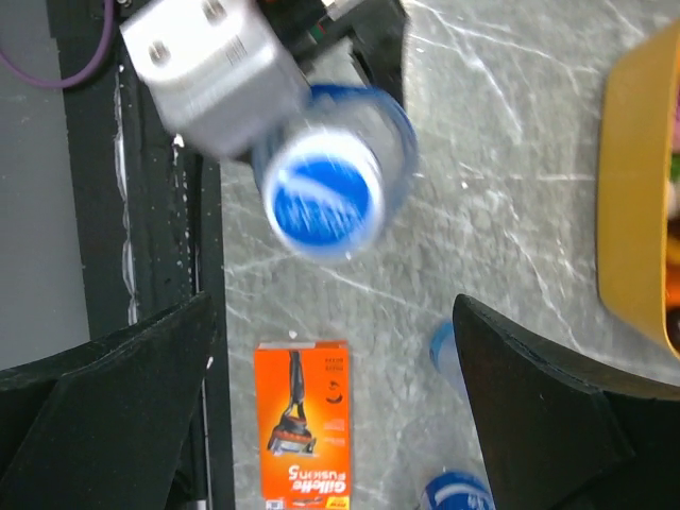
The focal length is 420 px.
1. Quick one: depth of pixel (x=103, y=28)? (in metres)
0.401 metres.
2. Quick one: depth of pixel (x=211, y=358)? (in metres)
0.467 metres.
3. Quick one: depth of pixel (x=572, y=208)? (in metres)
0.444 metres.
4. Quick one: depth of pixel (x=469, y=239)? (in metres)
0.448 metres.
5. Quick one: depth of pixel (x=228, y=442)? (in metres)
0.482 metres.
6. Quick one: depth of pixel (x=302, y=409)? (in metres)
0.451 metres.
